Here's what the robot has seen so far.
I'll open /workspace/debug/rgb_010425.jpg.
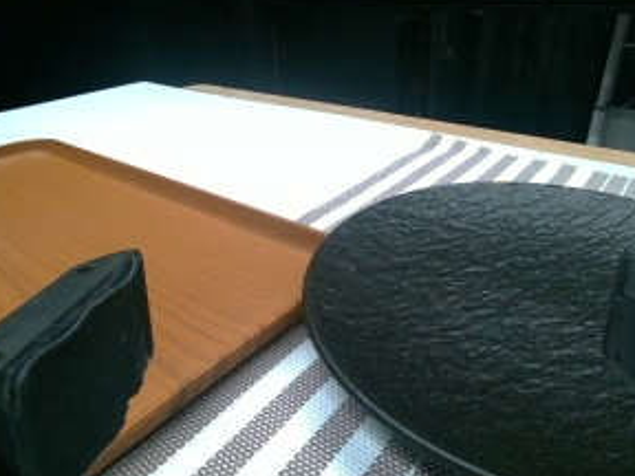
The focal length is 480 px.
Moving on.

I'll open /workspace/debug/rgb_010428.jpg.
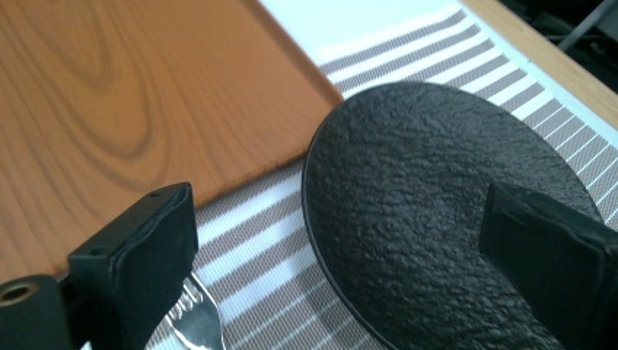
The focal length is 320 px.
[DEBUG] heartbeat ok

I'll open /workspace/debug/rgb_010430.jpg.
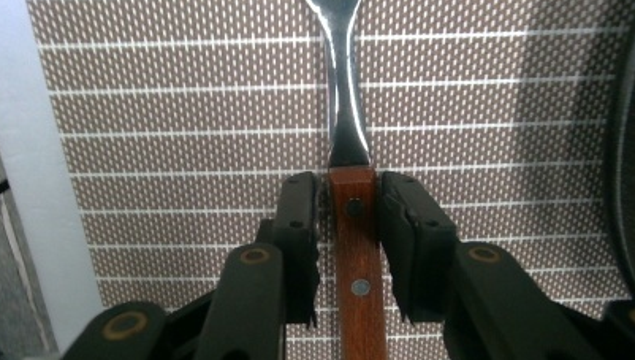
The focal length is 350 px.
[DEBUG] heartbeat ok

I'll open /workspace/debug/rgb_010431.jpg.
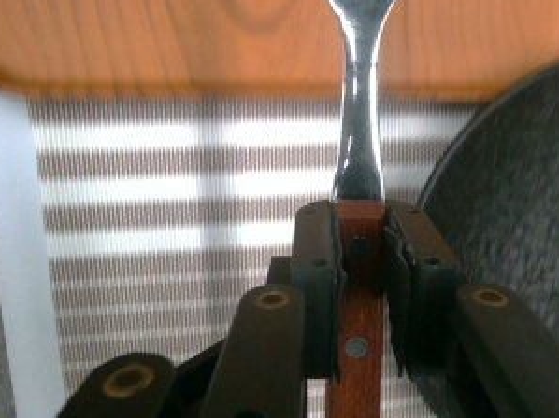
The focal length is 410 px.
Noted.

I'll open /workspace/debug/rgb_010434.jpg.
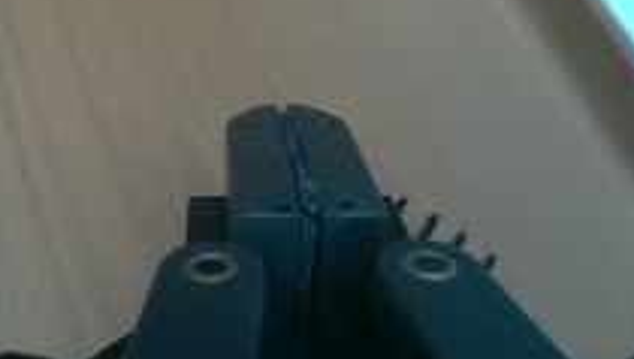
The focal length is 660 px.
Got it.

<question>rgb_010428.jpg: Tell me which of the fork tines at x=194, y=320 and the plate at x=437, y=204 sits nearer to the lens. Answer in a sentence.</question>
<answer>The fork tines are the nearer one.</answer>
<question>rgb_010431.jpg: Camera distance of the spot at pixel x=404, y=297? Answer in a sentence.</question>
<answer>Its depth is about 7.7cm.</answer>
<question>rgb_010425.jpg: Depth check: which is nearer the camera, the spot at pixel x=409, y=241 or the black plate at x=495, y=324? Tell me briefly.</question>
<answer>The black plate at x=495, y=324.</answer>
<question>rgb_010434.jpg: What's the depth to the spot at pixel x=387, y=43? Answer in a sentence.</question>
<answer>The camera is 14.4cm from the spot at pixel x=387, y=43.</answer>
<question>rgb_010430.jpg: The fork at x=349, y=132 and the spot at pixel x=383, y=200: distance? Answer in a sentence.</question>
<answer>I get 2.7cm.</answer>
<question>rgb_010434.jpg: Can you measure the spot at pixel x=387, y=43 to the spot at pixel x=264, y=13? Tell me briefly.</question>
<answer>2.8cm</answer>
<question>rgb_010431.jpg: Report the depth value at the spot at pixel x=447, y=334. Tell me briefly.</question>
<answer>7.2cm or so.</answer>
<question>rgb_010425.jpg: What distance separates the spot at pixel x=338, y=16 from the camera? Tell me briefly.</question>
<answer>Close to 150.0cm.</answer>
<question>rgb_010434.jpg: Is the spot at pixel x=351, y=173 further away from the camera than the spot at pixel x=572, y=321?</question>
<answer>No</answer>
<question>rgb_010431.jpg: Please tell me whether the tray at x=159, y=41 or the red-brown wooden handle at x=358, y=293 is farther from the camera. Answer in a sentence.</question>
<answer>The tray is the farther one.</answer>
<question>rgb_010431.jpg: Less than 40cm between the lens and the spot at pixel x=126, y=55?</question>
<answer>Yes</answer>
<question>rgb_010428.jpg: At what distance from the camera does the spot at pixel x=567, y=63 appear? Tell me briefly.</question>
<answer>Maybe 36.2cm.</answer>
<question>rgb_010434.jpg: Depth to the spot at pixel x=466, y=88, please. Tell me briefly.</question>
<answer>About 14.3cm from the camera.</answer>
